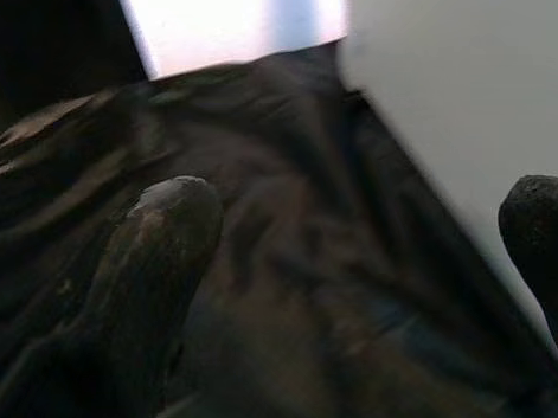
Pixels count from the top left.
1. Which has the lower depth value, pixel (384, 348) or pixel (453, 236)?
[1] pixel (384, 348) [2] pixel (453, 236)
1
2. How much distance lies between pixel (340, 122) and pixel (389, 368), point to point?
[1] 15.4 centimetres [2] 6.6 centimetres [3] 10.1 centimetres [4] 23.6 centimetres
4
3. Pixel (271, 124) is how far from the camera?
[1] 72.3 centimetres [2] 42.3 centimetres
2
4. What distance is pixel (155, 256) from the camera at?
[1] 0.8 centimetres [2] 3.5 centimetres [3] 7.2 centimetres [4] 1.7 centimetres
3
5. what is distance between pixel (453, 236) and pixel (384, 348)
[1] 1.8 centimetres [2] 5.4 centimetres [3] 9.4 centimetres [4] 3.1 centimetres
3
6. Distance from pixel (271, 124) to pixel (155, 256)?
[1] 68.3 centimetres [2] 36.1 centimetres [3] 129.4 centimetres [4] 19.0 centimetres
2
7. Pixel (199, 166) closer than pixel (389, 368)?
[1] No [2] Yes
1
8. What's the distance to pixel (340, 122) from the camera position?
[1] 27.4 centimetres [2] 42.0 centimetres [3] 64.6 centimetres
2
